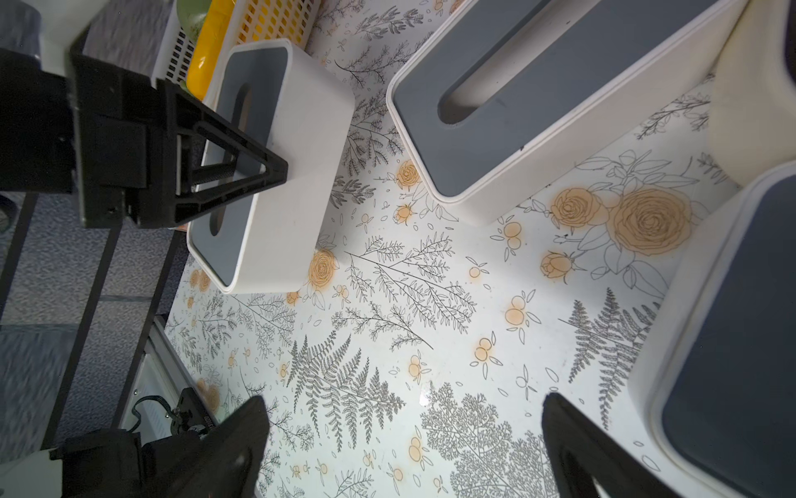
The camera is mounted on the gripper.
Q1. Sideways and up-down adjustment to point the claw at the grey lid located at [623, 28], in centimeters?
A1. right 11.4; up 12.0

Q2. Along the approach axis, how far is the grey lid located at [623, 28] ahead of the jaws, in centimeters? Number only.
A2. 11.7

